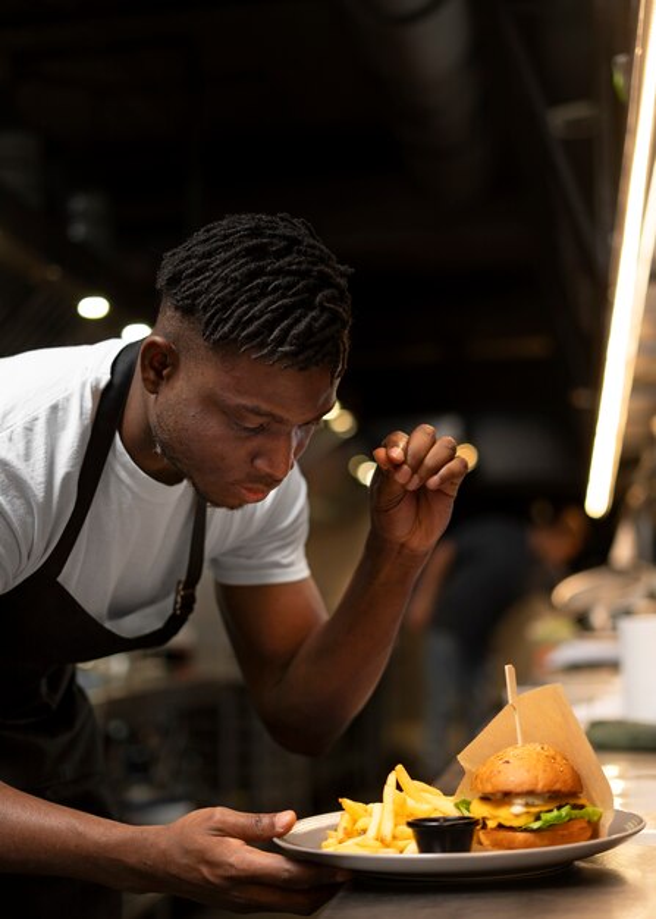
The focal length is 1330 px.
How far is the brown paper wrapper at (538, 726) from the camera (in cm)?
156.4
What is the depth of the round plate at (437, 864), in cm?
132.7
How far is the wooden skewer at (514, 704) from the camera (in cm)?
154.5
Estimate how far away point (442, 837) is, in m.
1.344
